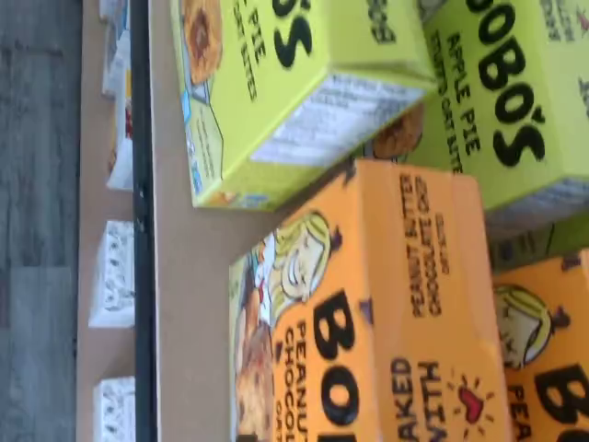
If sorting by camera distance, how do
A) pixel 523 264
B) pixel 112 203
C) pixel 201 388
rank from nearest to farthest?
pixel 201 388 < pixel 523 264 < pixel 112 203

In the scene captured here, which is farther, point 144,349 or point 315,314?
point 144,349

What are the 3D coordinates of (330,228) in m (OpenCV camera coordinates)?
(0.010, -0.001, 0.188)

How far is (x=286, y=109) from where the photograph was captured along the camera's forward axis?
0.210 m

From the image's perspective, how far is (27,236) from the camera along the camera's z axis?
0.932 metres

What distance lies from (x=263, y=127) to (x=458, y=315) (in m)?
0.109

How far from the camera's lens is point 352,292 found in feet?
0.556

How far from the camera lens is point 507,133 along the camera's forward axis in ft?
0.800

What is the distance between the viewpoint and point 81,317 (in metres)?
0.859

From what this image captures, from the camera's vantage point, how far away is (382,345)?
15.9cm

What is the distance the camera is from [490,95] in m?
0.254

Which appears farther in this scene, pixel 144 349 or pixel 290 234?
pixel 144 349

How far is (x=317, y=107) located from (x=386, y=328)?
0.090 meters

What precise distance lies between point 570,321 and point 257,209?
174 millimetres

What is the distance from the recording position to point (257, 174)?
26.6cm

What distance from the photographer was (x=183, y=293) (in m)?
0.293

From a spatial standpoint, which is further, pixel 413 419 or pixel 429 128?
pixel 429 128

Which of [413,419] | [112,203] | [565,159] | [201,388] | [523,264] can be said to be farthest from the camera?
[112,203]

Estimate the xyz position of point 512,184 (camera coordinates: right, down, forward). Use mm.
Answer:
(90, -20, 240)

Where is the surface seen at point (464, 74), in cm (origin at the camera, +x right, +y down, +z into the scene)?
(7.9, -7.6, 27.0)

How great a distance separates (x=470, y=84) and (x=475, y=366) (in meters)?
0.151

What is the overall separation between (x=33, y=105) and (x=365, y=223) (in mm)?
998

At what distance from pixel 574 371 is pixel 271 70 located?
0.528 ft
